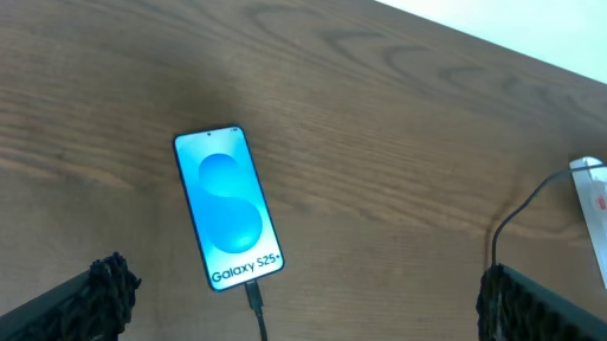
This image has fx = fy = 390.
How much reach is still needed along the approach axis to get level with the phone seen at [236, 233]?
8.8 in

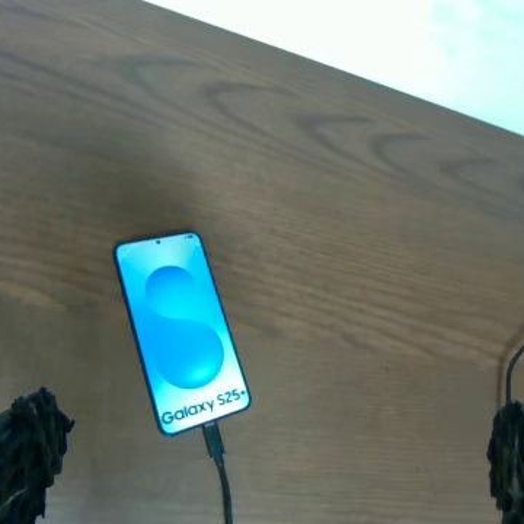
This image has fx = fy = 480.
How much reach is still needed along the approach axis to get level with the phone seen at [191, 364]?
8.8 in

